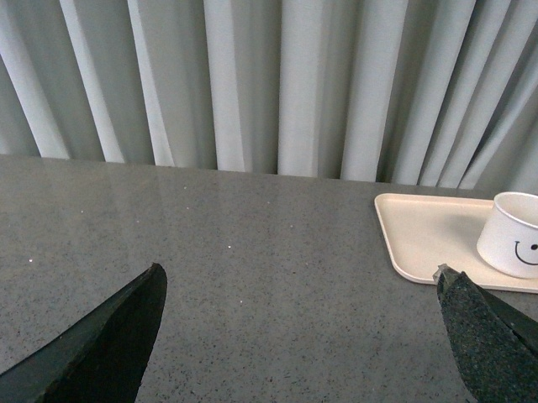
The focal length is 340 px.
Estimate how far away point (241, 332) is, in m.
0.37
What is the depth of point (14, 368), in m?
0.06
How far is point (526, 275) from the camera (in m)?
0.43
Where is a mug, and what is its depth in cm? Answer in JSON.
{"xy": [507, 245], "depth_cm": 41.1}
